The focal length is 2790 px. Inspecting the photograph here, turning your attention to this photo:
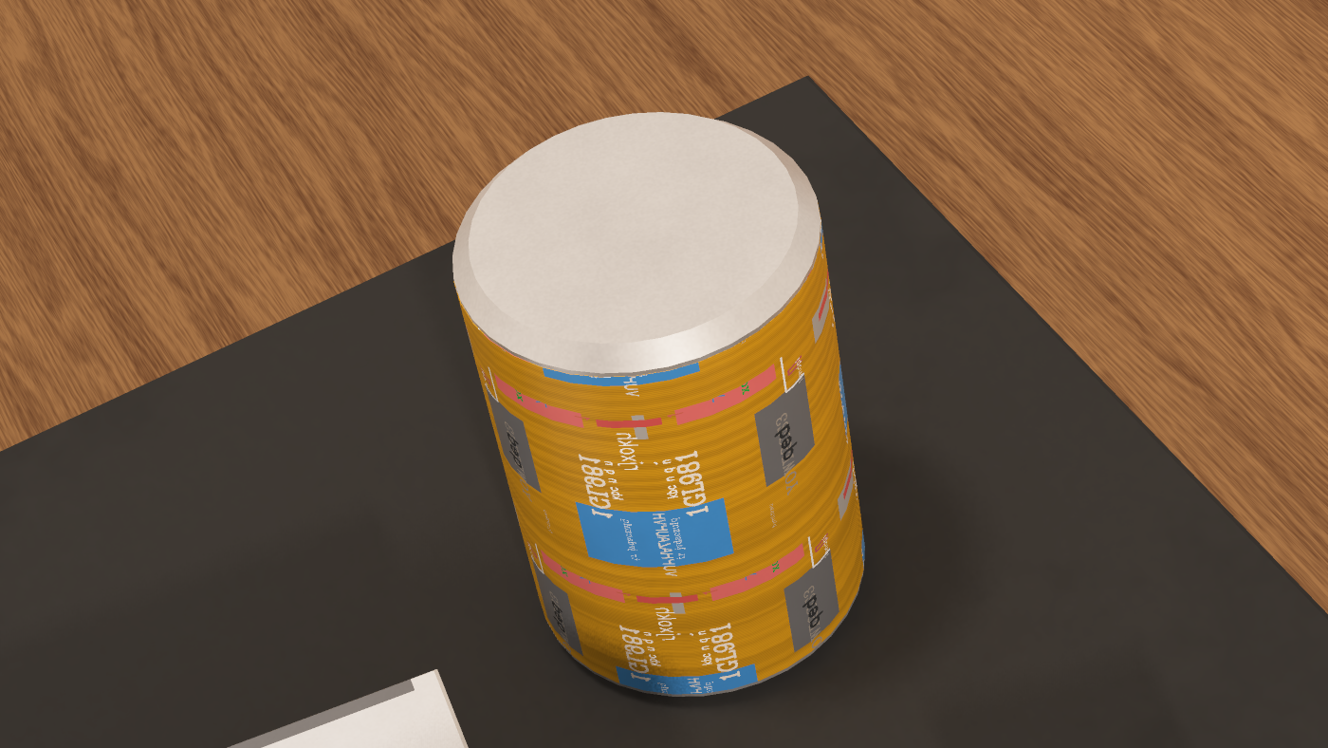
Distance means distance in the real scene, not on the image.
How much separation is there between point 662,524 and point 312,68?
1.75 meters

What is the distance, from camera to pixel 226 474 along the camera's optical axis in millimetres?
673

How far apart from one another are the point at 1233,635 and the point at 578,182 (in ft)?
0.57

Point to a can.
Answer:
(667, 398)

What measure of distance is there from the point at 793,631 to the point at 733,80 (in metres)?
1.61

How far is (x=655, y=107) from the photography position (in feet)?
7.14

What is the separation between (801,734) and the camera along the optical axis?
597 millimetres

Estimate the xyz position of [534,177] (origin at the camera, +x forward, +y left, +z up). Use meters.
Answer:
(0.565, 0.026, 0.040)

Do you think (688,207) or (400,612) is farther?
(400,612)

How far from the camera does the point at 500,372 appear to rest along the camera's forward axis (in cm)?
54.7

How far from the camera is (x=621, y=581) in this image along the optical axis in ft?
1.89

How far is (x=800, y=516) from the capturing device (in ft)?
1.89

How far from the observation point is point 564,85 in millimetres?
2210

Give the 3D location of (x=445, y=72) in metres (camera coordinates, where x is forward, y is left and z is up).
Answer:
(2.242, 0.176, 0.242)

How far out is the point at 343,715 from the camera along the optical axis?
572 mm

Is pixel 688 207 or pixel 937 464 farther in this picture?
pixel 937 464

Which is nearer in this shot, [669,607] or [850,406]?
[669,607]

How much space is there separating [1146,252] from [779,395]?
4.864ft
